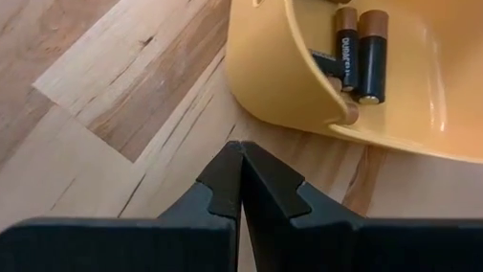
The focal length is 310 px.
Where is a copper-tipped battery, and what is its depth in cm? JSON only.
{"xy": [373, 18], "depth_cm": 15.5}
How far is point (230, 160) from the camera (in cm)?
8.8
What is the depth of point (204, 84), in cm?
13.0
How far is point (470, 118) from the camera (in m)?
0.16
